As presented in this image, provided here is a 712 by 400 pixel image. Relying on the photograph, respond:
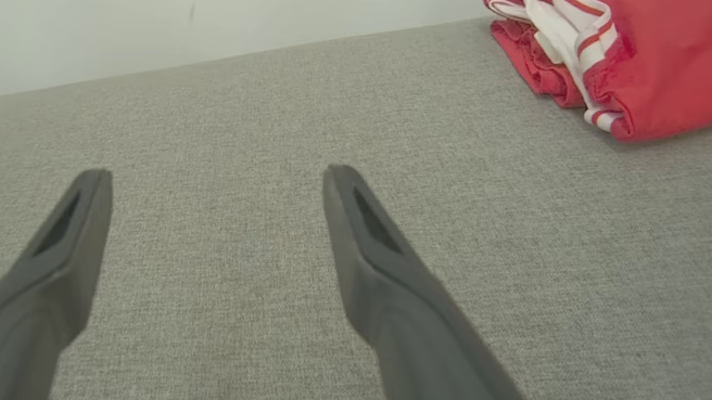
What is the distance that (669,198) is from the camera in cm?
24.8

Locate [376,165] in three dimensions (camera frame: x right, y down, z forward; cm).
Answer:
(0.9, -1.8, 27.6)

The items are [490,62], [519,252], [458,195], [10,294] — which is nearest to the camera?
[10,294]

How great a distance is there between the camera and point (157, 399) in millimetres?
182

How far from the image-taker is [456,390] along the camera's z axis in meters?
0.072

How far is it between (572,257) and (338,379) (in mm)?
103

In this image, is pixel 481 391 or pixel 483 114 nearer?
pixel 481 391

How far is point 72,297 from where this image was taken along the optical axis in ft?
0.257

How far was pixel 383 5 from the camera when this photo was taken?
583 millimetres

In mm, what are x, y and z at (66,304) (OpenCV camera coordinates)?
(-46, 17, 78)

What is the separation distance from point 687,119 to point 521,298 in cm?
12.7

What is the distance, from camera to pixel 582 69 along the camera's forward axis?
0.289 meters

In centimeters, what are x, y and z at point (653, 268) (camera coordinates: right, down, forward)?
(10.7, 2.4, 22.1)

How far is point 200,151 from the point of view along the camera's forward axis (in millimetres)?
297

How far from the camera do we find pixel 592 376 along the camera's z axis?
0.623 ft

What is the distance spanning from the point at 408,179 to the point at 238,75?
18.7 cm

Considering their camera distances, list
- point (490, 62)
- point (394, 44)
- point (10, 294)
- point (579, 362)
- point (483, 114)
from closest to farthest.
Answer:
point (10, 294)
point (579, 362)
point (483, 114)
point (490, 62)
point (394, 44)

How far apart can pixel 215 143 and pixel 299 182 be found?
0.069 metres

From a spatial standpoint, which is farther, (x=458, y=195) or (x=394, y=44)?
(x=394, y=44)

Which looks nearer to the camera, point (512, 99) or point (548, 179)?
point (548, 179)

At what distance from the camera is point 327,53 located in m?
0.407

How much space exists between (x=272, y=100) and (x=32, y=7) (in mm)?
392

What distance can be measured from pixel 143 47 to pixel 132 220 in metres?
0.396
